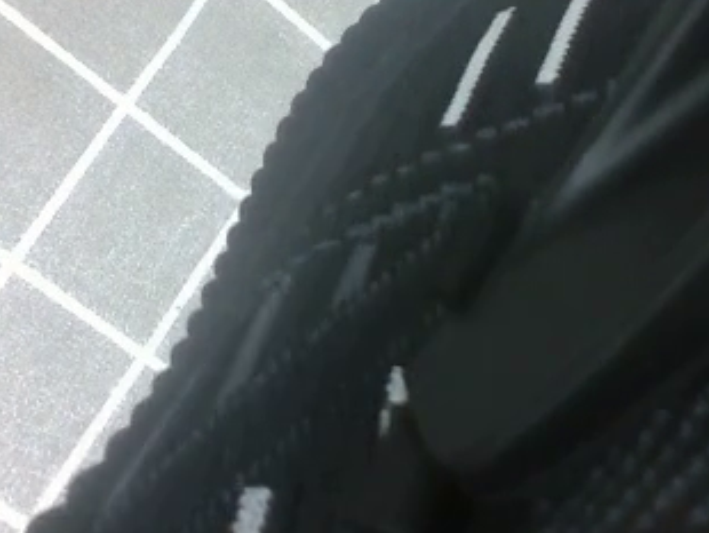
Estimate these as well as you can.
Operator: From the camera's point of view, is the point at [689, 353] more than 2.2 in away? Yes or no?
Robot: yes
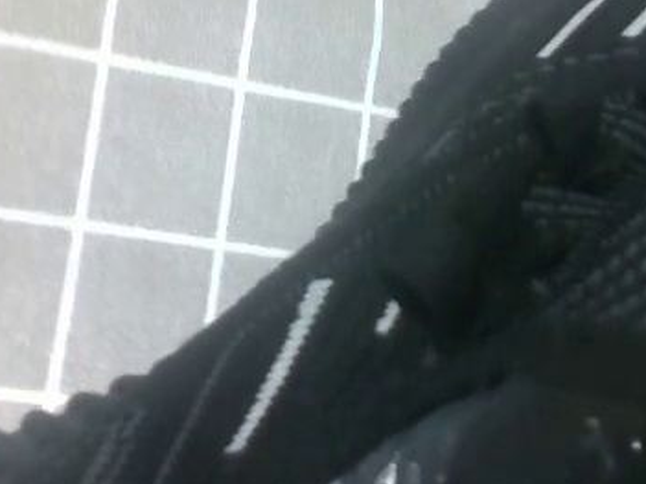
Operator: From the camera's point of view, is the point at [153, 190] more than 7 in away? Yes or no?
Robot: yes
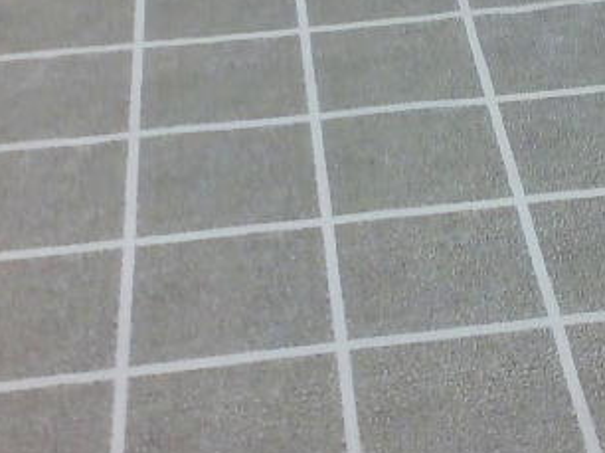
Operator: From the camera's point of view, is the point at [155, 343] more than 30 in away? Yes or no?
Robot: no
